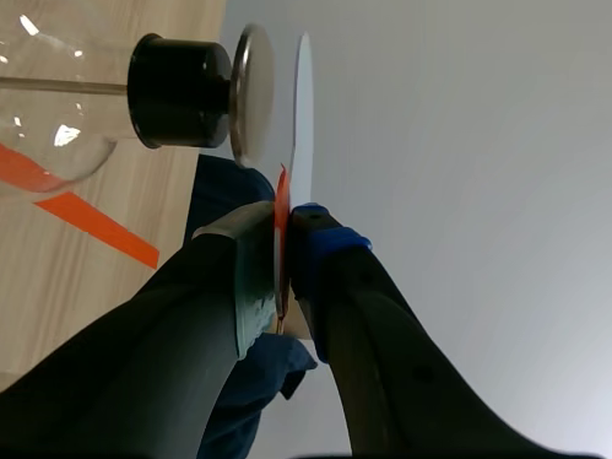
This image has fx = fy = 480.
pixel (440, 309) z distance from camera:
0.840 m.
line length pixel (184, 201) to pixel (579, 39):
0.632 m.
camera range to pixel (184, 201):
0.545 m.
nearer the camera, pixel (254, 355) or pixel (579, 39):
Pixel (254, 355).
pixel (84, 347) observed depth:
0.069 m.
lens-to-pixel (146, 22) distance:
0.414 m.
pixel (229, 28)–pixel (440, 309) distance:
0.580 m.
